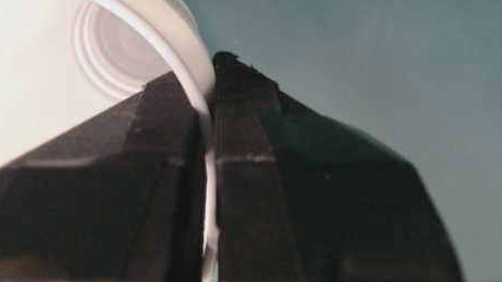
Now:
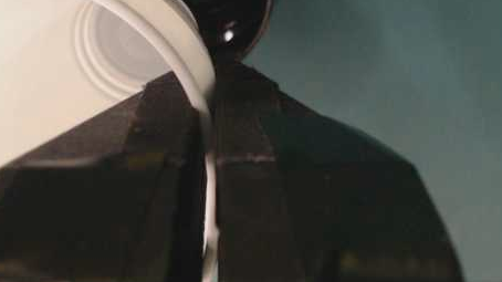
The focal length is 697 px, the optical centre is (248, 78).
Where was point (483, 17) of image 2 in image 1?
out of view
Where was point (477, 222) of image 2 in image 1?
[401, 20]
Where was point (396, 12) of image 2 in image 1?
out of view
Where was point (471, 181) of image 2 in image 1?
out of view
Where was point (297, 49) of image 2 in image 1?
out of view
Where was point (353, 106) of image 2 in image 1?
out of view
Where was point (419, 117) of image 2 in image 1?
out of view
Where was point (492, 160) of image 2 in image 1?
out of view
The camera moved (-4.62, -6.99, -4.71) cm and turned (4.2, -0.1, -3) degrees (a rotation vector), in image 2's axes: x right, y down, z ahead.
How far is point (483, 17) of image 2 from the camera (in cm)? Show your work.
Match in image 1: out of view, so can't triangulate
Depth ≈ 30.7 cm
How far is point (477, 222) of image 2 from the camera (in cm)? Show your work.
Match in image 1: (401, 20)
Lens distortion: small
Without the rotation = (401, 20) rotated by (-4.2, 0.1, 3) degrees = (403, 79)
Disparity in y = 79 − 222 = -143 px
Pixels from centre = 79 − 78 = 1 px
Depth = (focal length × move down − pixels from centre × move ahead) ÷ disparity = (697 × (-6.99) − 1 × (-4.71)) ÷ (-143) = (-4872.03 − (-4.71)) ÷ (-143) = -4867.32 ÷ (-143) = 34.0 cm
